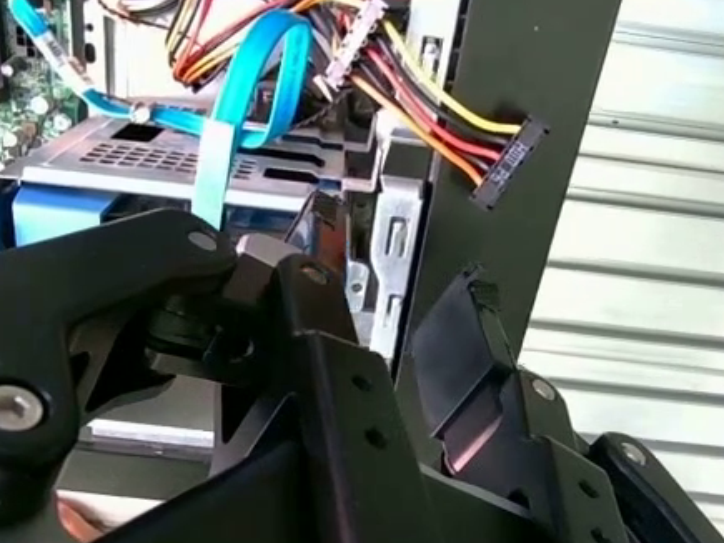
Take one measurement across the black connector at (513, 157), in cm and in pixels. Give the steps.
True span ~ 2.4 cm
Edges: (479, 205), (540, 121)
Span in the image = sqrt((540 - 479)**2 + (205 - 121)**2) = 104 px
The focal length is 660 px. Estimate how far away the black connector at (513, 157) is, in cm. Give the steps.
Depth = focal length * true span / span in the image = 660 * 2.4 / 104 = 15.2 cm
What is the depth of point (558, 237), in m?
0.370
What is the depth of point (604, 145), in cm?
34.6
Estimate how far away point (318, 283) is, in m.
0.116
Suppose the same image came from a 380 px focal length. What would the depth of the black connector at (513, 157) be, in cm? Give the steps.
Depth = focal length * true span / span in the image = 380 * 2.4 / 104 = 8.8 cm
